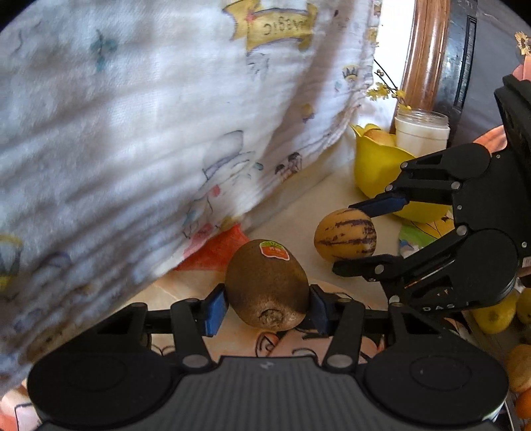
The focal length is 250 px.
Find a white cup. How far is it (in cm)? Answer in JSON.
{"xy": [423, 132], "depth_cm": 25.2}
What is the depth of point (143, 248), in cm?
8.8
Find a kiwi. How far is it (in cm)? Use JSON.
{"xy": [266, 283], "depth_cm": 12.7}
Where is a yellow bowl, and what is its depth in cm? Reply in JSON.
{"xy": [377, 163], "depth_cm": 29.1}
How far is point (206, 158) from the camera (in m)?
0.092
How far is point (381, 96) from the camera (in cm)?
31.2
